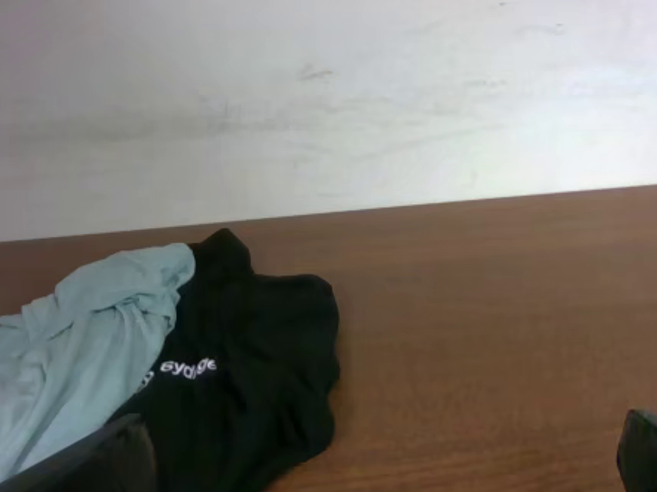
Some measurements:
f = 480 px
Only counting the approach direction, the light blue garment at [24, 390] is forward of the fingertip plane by 7.4 inches.
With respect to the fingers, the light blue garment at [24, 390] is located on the left.
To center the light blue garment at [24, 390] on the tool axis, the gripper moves 9.9 inches to the left and 5.9 inches down.
